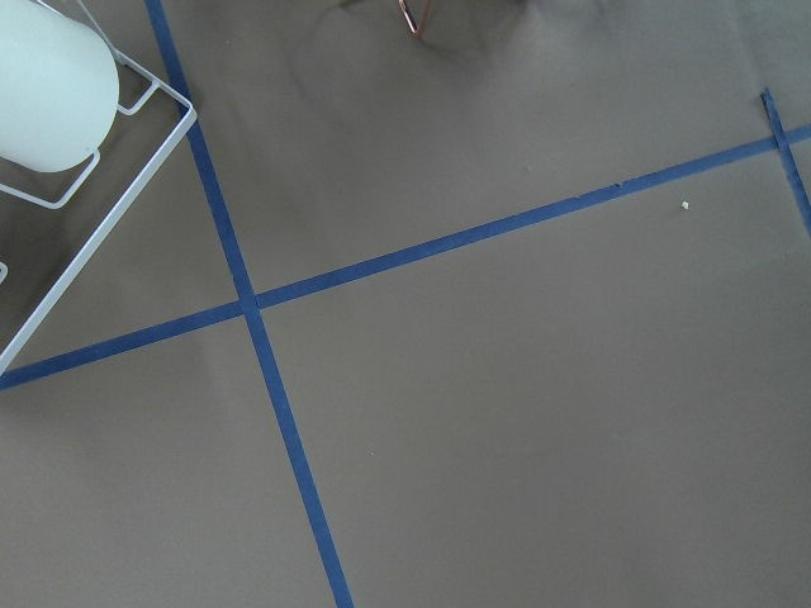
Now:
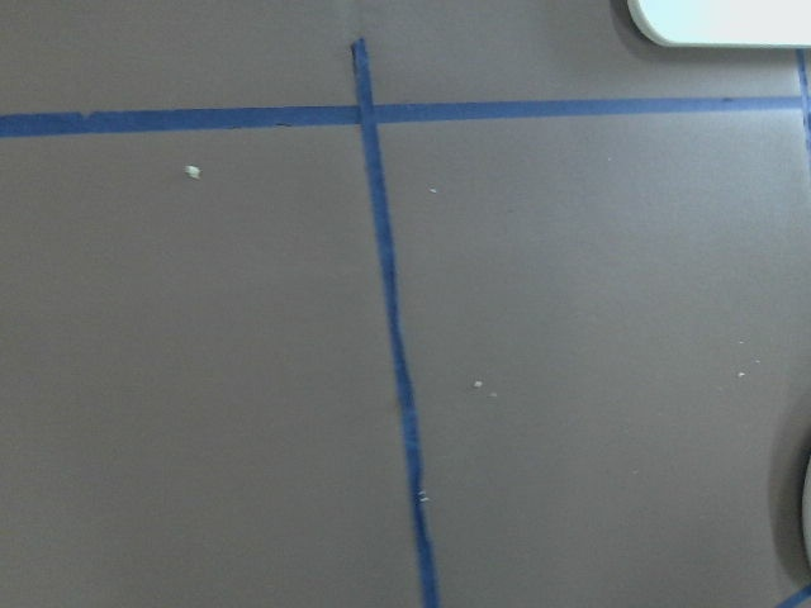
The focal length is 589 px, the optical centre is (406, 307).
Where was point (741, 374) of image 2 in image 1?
out of view
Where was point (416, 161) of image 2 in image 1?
out of view
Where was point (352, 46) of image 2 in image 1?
[761, 95]
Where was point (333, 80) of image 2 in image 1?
[754, 122]
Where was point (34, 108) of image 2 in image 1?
[594, 187]
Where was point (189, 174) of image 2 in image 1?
[683, 207]
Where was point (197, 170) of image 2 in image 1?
[686, 203]
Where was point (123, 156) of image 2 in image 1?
[644, 204]
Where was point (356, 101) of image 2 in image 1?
[772, 133]
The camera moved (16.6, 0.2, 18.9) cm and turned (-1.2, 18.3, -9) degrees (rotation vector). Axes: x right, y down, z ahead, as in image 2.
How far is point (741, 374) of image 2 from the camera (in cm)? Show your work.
Same point in image 1: out of view, so can't triangulate
Depth ≈ 44.7 cm
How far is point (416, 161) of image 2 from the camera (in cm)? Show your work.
Same point in image 1: out of view, so can't triangulate
Depth ≈ 32.7 cm
